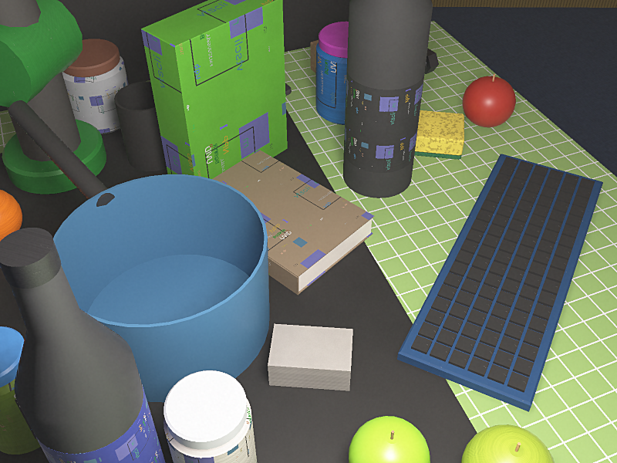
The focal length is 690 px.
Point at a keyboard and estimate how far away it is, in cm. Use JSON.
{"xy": [505, 282], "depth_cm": 73.5}
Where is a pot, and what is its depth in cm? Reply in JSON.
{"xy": [164, 265], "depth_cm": 77.3}
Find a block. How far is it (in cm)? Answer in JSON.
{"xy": [311, 357], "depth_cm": 64.7}
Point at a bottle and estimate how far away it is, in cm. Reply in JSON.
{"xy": [73, 366], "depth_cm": 41.4}
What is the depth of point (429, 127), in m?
0.917
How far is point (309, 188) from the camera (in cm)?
83.1
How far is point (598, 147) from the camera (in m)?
2.468
